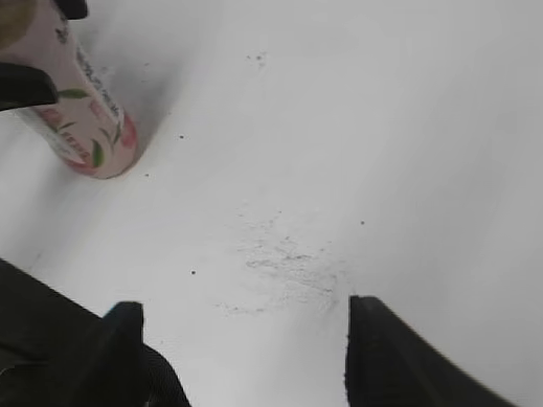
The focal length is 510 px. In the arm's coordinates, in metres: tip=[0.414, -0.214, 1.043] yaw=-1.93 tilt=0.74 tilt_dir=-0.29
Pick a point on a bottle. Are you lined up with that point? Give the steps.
Bottle: at (87, 119)
Going straight down, the gripper lands at: (261, 379)
Error right in the image ~ -0.114 m
Error up in the image ~ 0.168 m
Image right, in the arm's axes = (cos(yaw), sin(yaw)) = (cos(-1.93), sin(-1.93)) = (-0.352, -0.936)
Image up, in the arm's axes = (-sin(yaw), cos(yaw)) = (0.936, -0.352)
Move = error right * image right + error up * image up = -0.114 * (-0.352, -0.936) + 0.168 * (0.936, -0.352) = (0.197, 0.048) m
Target = tip + move = (0.414, -0.214) + (0.197, 0.048) = (0.611, -0.166) m
Length of the move = sqrt(0.197**2 + 0.048**2) = 0.203 m
Lined up (within 0.02 m)? 0.203 >= 0.02, so no
